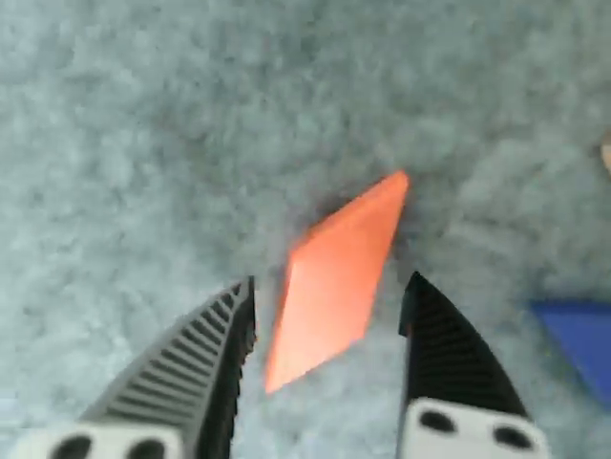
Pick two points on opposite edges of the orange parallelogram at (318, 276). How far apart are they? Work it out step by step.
Real span: about 2.5 cm
Endpoints: (285, 267), (375, 294)
Span in the image = sqrt((375 - 285)^2 + (294 - 267)^2) = 94 px
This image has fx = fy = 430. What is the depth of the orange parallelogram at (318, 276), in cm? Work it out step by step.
Distance = focal length * real span / span in the image = 430 * 2.5 / 94 = 11.4 cm
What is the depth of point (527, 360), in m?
0.137
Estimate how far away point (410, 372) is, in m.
0.089
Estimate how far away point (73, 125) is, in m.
0.103
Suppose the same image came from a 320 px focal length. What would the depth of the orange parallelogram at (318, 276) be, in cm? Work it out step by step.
Distance = focal length * real span / span in the image = 320 * 2.5 / 94 = 8.5 cm
